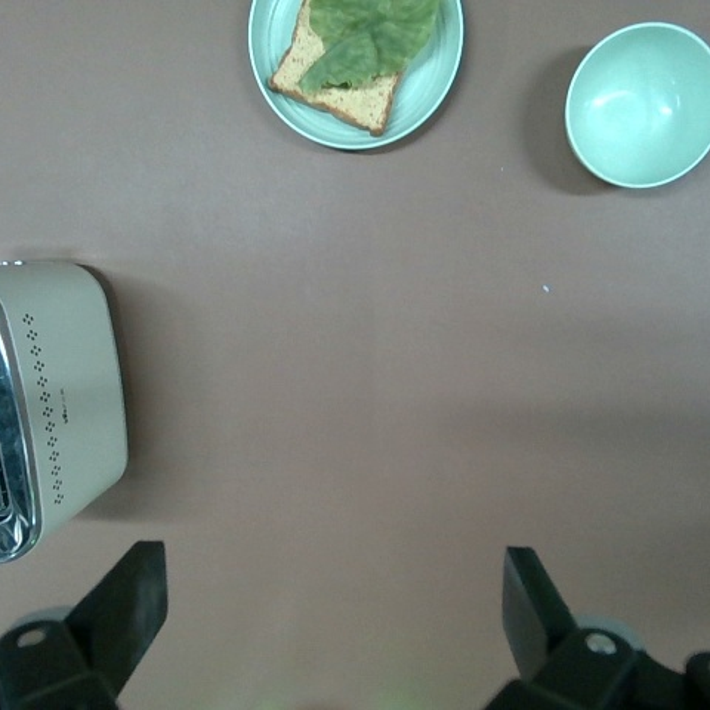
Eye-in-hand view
Query: would 200 millimeters of forward travel leave the gripper short of the toaster
Result: yes
